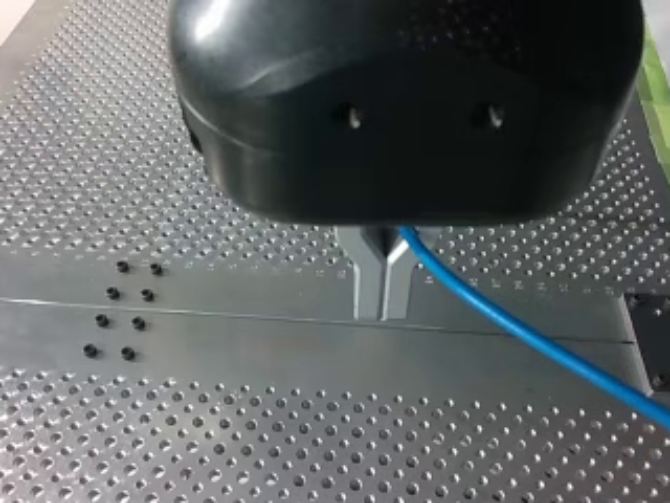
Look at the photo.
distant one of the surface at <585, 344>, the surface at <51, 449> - the surface at <585, 344>
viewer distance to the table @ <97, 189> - 64.4 cm
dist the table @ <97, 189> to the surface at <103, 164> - 3.9 cm
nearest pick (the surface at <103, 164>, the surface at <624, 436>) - the surface at <624, 436>
